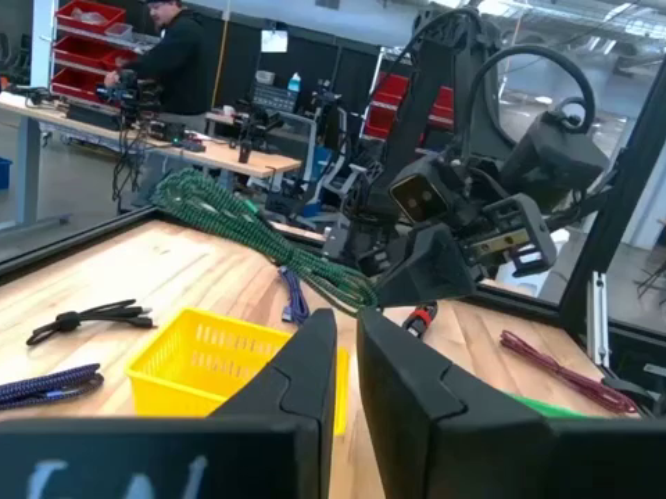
* **the point at (146, 75) observed depth (cm):** 222.0
* **the point at (129, 410) observed depth (cm):** 34.0
* **the point at (224, 169) observed depth (cm):** 220.1
* **the point at (373, 361) observed depth (cm):** 8.5
